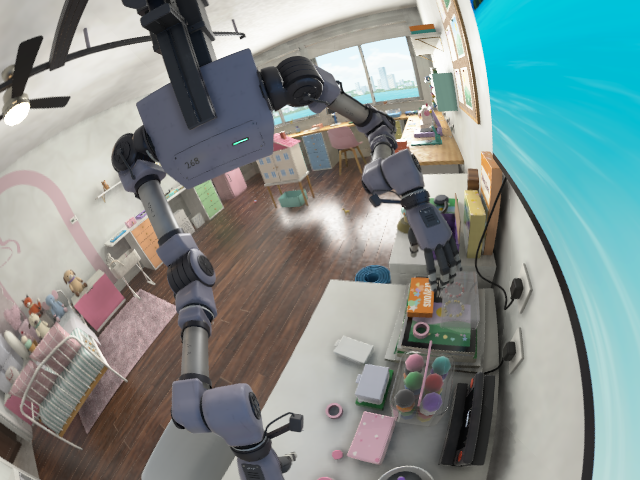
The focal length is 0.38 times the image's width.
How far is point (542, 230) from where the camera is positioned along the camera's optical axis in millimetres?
210

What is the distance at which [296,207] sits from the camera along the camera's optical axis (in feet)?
11.122

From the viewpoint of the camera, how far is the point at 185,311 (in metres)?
0.397

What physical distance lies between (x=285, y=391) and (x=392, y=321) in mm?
378

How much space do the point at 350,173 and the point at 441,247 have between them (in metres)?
3.704

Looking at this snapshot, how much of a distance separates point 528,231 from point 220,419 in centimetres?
66.6

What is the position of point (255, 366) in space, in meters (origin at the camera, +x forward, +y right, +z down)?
(1.472, -0.441, 0.866)

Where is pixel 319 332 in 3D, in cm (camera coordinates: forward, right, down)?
(73.4, -0.2, 29.3)

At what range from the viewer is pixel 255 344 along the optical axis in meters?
1.634

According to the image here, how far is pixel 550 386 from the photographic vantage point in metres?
0.203

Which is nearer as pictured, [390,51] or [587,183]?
[587,183]

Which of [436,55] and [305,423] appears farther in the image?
[436,55]

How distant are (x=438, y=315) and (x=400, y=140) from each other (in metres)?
1.505

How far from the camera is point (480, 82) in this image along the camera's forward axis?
0.621m

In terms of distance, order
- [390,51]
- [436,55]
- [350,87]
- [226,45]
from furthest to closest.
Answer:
[350,87], [390,51], [226,45], [436,55]

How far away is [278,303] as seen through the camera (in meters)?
1.935

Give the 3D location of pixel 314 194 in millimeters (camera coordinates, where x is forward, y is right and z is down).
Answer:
(3600, -82, -681)

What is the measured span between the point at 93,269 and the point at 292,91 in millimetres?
4016

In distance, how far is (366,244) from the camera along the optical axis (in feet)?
7.414

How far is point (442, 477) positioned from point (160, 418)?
1.867 meters

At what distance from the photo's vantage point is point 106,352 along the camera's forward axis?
1.828 metres

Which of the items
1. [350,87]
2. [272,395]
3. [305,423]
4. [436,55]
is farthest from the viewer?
[350,87]

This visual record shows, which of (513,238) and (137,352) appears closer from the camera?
(513,238)
